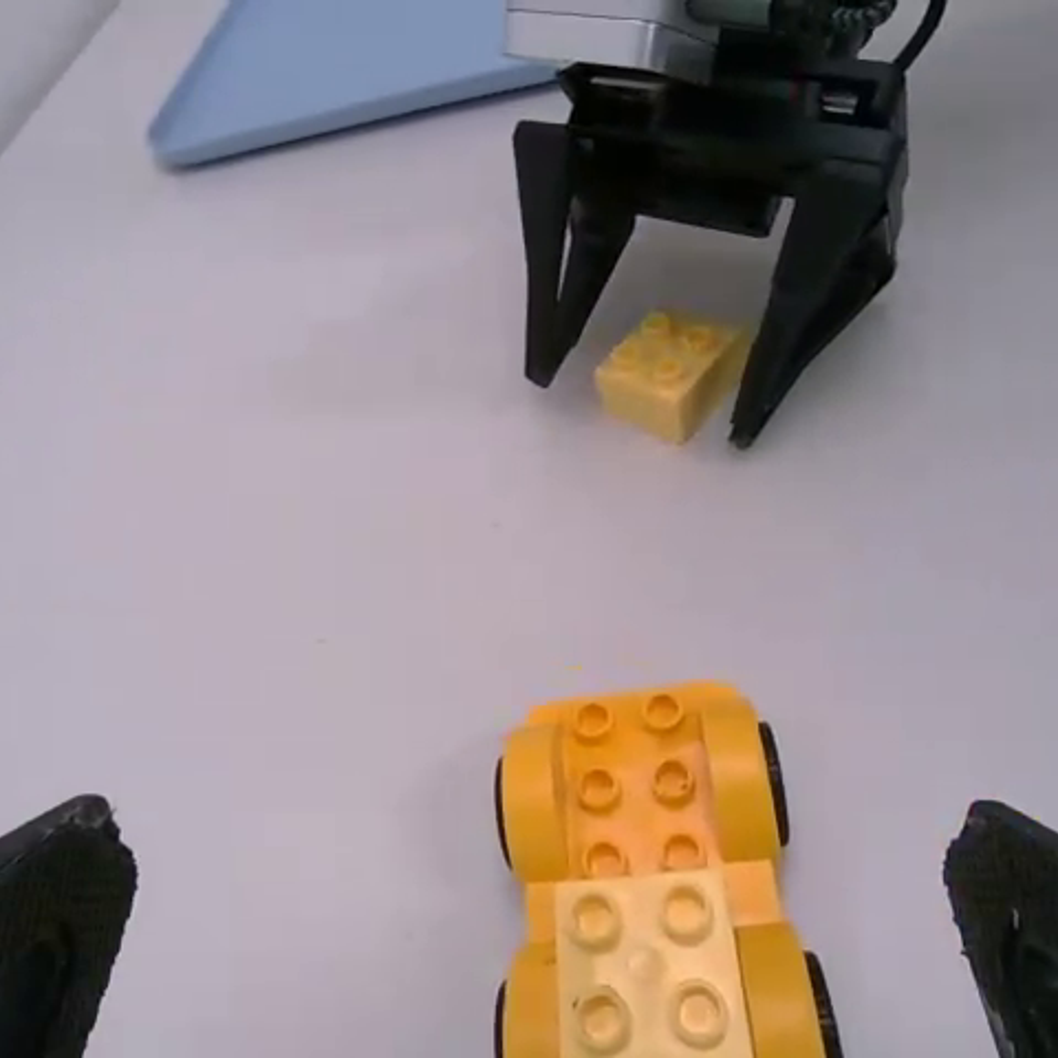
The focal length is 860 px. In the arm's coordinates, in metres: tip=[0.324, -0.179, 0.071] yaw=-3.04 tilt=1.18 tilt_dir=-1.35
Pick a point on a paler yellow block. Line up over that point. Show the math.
Paler yellow block: pixel (649, 966)
Going straight down, the gripper lands at: (652, 994)
Offset right in the picture ≈ 0.000 m
Offset up in the picture ≈ 0.004 m
Picture right, in the arm's axes = (cos(yaw), sin(yaw)) = (cos(-3.04), sin(-3.04)) = (-0.995, -0.101)
Picture up, in the arm's axes = (-sin(yaw), cos(yaw)) = (0.101, -0.995)
Move = offset right · picture right + offset up · picture up = 0.000 · (-0.995, -0.101) + 0.004 · (0.101, -0.995) = (0.000, -0.004) m
New position = tip + move = (0.324, -0.179) + (0.000, -0.004) = (0.324, -0.183) m
Length of the move = √(0.000² + (-0.004)²) = 0.004 m
Lined up before moving (within 0.02 m)? 0.004 < 0.02, so yes
